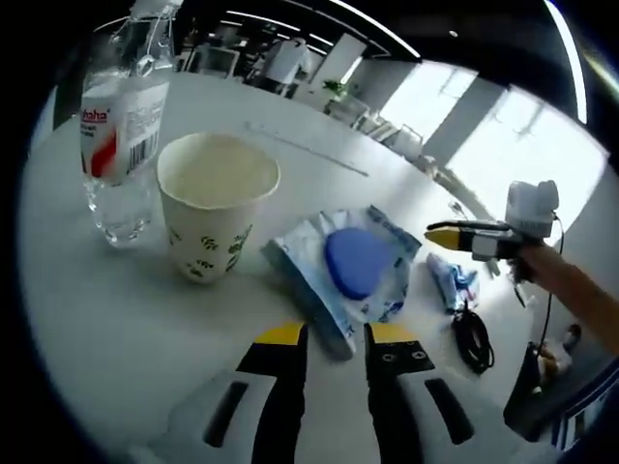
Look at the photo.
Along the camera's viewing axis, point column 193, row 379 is 77 millimeters out.
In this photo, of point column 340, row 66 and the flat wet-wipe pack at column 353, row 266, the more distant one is point column 340, row 66.
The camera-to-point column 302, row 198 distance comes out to 258 millimeters.
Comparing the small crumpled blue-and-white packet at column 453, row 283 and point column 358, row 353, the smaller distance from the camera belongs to point column 358, row 353.
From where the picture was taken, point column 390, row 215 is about 371 millimeters away.
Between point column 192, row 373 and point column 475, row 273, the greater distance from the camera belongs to point column 475, row 273.
